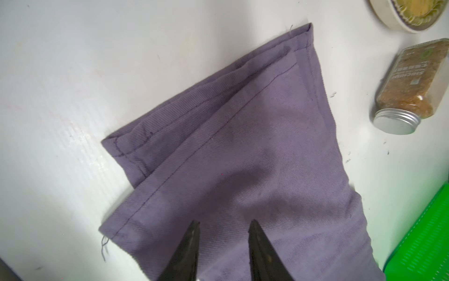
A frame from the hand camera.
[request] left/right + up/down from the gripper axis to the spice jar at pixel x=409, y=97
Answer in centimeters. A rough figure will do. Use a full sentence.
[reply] The sideways and vertical offset from the gripper's axis to the spice jar at pixel x=409, y=97 is 23 centimeters right and 4 centimeters up.
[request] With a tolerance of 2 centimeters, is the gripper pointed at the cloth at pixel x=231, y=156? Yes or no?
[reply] yes
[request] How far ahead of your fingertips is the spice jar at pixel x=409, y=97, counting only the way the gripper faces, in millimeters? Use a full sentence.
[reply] Depth-wise, along the approach, the spice jar at pixel x=409, y=97 lies in front of the fingers by 135 millimeters.
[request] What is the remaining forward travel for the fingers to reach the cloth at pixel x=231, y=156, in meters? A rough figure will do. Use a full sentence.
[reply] Only counting the approach direction, the cloth at pixel x=231, y=156 is forward of the fingertip plane by 0.06 meters.
